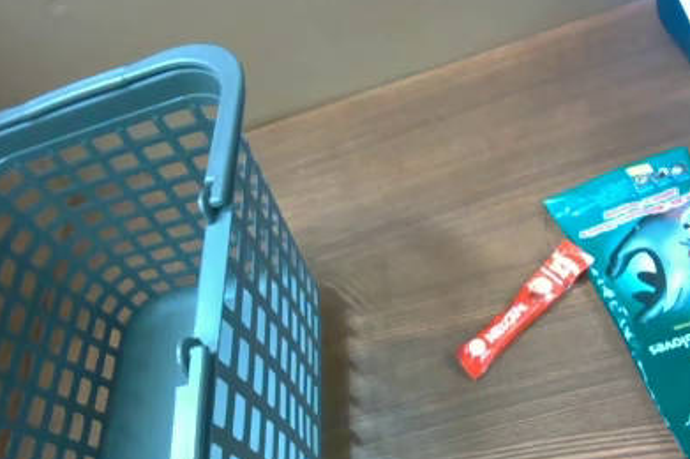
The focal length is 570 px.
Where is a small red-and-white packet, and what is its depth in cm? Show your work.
Pixel: (544, 288)
Edges: (464, 370), (581, 249)
Size in pixels = √((581 − 464)² + (370 − 249)²) = 168 px
Physical size ≈ 15.5 cm
Distance = focal length × physical size ÷ size in pixels = 570 × 15.5 ÷ 168 = 52.6 cm
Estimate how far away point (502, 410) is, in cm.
49.1
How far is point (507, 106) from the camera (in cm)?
66.5
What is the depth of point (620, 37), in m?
0.66
